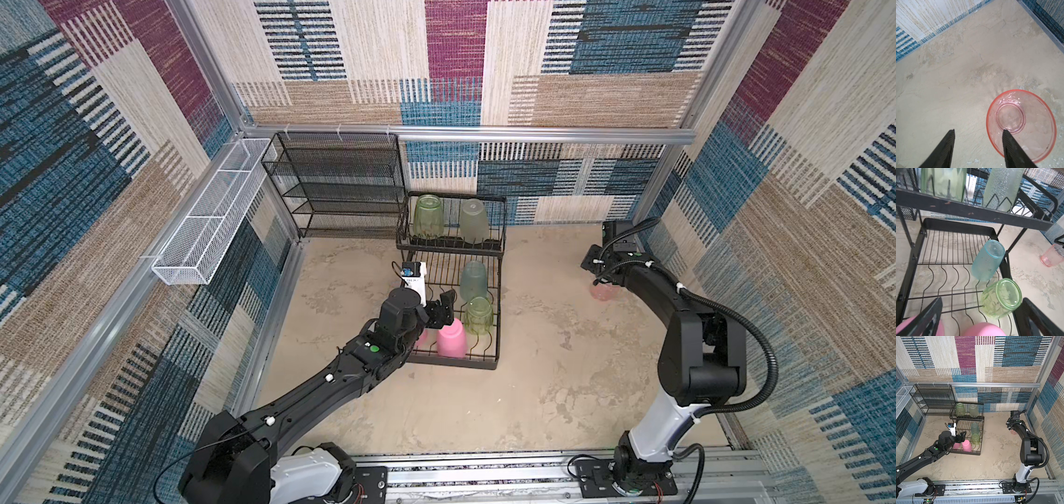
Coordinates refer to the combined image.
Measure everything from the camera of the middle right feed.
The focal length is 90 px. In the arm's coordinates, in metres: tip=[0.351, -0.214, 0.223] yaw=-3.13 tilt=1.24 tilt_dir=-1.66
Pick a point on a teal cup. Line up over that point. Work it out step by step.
Teal cup: pixel (987, 261)
Where the gripper would land: (958, 327)
Offset right in the image ≈ 0.043 m
Offset up in the image ≈ 0.120 m
Image right, in the arm's axes = (cos(yaw), sin(yaw)) = (cos(-3.13), sin(-3.13)) = (-1.000, -0.012)
Image up, in the arm's axes = (-sin(yaw), cos(yaw)) = (0.012, -1.000)
Move = offset right × image right + offset up × image up = 0.043 × (-1.000, -0.012) + 0.120 × (0.012, -1.000) = (-0.042, -0.121) m
Target = tip + move = (0.351, -0.214) + (-0.042, -0.121) = (0.309, -0.335) m
Length of the move = √((-0.042)² + (-0.121)²) = 0.128 m
Already lined up (within 0.02 m)? 0.128 ≥ 0.02, so no
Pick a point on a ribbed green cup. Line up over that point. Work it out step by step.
Ribbed green cup: pixel (1000, 299)
Where the gripper would land: (958, 327)
Offset right in the image ≈ 0.073 m
Offset up in the image ≈ 0.039 m
Image right, in the arm's axes = (cos(yaw), sin(yaw)) = (cos(-3.13), sin(-3.13)) = (-1.000, -0.012)
Image up, in the arm's axes = (-sin(yaw), cos(yaw)) = (0.012, -1.000)
Move = offset right × image right + offset up × image up = 0.073 × (-1.000, -0.012) + 0.039 × (0.012, -1.000) = (-0.073, -0.040) m
Target = tip + move = (0.351, -0.214) + (-0.073, -0.040) = (0.278, -0.254) m
Length of the move = √((-0.073)² + (-0.040)²) = 0.083 m
Already lined up (within 0.02 m)? 0.083 ≥ 0.02, so no
